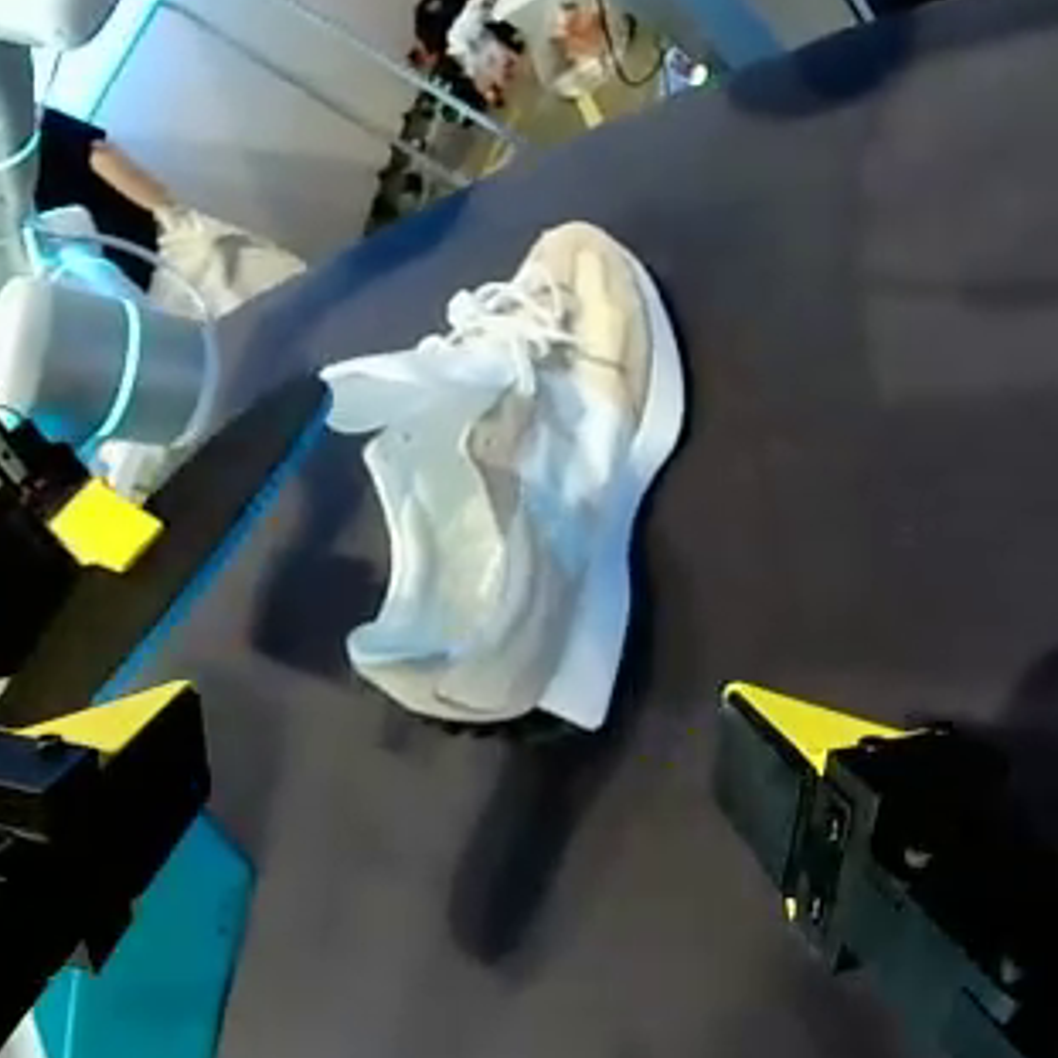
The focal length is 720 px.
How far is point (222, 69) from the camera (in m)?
2.269
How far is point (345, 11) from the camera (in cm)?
253.3
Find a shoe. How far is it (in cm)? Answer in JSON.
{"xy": [525, 423], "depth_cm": 31.8}
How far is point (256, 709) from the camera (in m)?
0.591
